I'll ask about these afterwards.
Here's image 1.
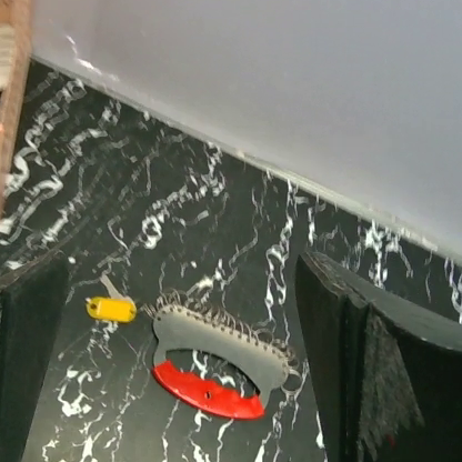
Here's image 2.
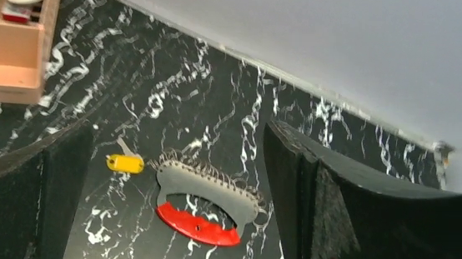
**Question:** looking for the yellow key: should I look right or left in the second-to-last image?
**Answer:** left

